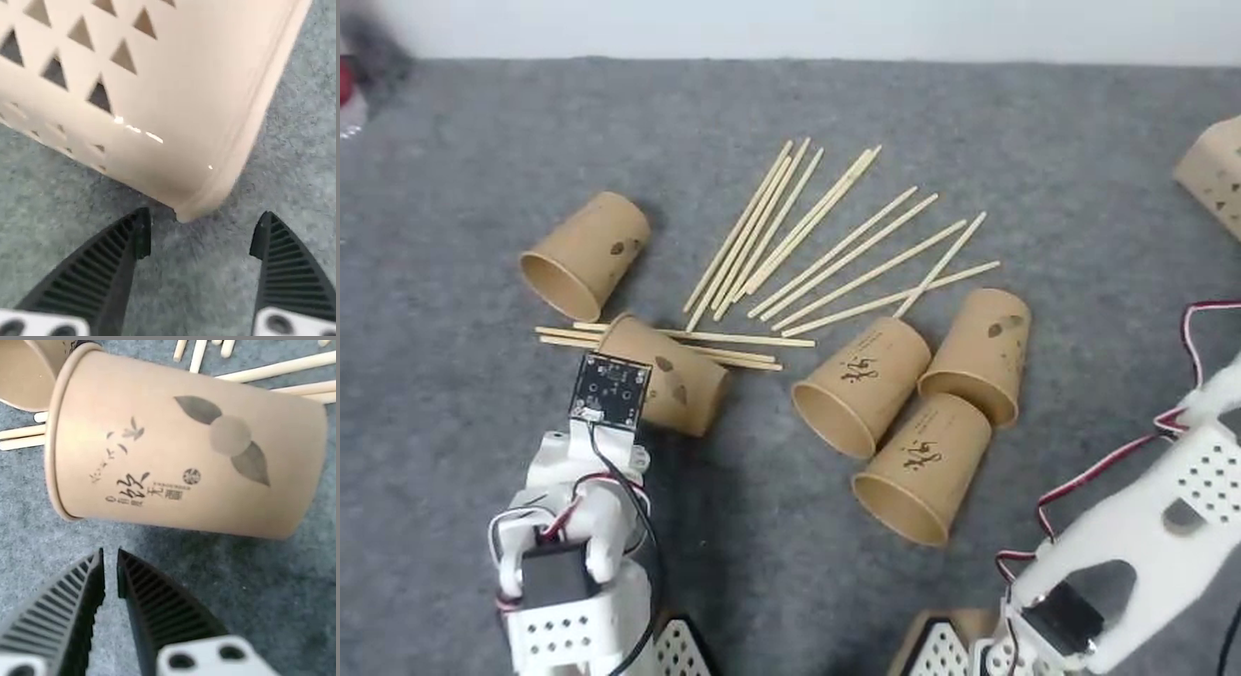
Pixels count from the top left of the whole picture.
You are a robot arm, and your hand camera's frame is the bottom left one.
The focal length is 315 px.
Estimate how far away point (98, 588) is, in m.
0.11
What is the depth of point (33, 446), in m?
0.18
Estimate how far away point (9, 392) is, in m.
0.18
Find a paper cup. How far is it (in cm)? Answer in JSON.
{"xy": [186, 466], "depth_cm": 9.2}
